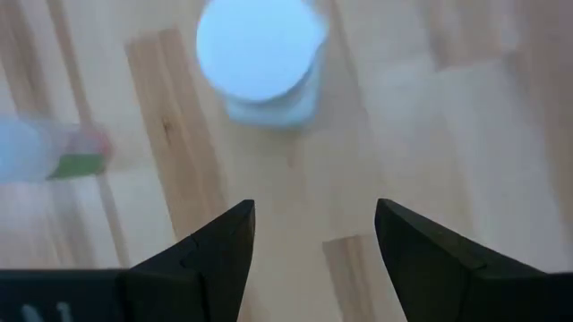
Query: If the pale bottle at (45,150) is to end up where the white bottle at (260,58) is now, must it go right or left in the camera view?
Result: right
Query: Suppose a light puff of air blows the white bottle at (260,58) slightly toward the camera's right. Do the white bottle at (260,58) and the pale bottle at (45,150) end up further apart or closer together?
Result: further apart
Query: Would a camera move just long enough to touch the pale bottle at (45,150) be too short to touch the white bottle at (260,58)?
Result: no
